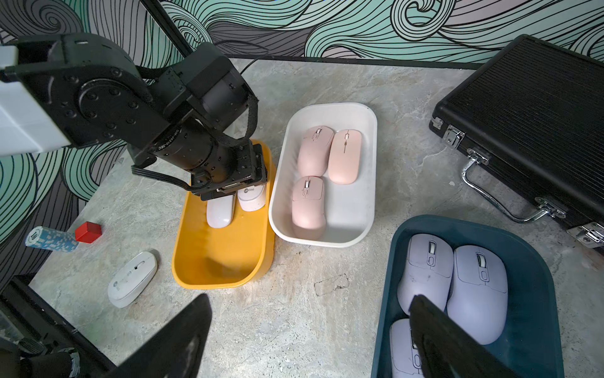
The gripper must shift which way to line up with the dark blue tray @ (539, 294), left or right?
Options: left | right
right
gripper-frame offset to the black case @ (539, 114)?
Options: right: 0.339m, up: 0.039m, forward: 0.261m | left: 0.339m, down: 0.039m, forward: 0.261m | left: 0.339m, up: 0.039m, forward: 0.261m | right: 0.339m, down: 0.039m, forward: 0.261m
right: 0.339m, up: 0.039m, forward: 0.261m
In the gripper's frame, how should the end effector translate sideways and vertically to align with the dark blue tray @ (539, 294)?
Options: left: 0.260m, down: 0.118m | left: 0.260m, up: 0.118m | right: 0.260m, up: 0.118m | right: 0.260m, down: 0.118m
right: 0.260m, down: 0.118m
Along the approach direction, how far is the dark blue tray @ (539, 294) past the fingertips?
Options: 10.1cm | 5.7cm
10.1cm
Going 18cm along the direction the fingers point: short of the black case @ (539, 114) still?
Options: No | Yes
Yes
